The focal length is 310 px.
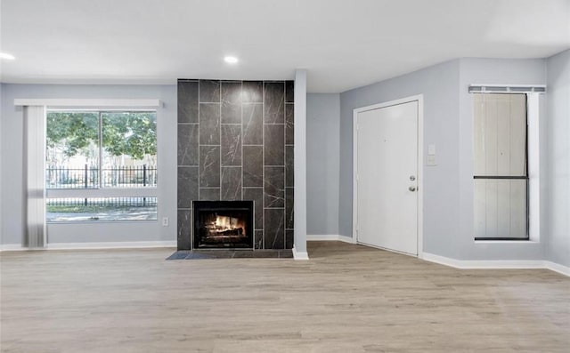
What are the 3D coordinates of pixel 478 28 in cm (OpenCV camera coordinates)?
(184, -142, 296)

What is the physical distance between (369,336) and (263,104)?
3458mm

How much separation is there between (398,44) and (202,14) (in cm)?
203

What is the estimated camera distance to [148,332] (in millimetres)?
2188

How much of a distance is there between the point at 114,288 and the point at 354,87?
4275mm

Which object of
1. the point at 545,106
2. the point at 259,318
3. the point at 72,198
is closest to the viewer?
the point at 259,318

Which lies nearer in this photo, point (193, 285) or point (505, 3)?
point (505, 3)

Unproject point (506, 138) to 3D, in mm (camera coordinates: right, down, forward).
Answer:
(2866, -496, 4027)

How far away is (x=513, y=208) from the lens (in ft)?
13.1

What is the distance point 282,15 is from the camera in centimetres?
272

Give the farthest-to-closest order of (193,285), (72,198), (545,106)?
(72,198), (545,106), (193,285)

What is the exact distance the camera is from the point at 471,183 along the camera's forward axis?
12.3ft

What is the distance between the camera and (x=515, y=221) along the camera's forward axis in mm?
3992

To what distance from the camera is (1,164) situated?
15.5 ft

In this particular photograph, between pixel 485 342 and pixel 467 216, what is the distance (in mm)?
1983

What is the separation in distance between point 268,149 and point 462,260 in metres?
2.92

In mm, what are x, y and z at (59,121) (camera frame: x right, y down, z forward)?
(-3570, -873, 4918)

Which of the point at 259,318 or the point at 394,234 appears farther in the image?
the point at 394,234

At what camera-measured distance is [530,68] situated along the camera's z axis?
3801 mm

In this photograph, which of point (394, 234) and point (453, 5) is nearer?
point (453, 5)

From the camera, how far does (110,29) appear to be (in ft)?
9.84

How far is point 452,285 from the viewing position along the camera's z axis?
3.13m

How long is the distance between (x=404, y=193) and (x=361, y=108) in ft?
5.06
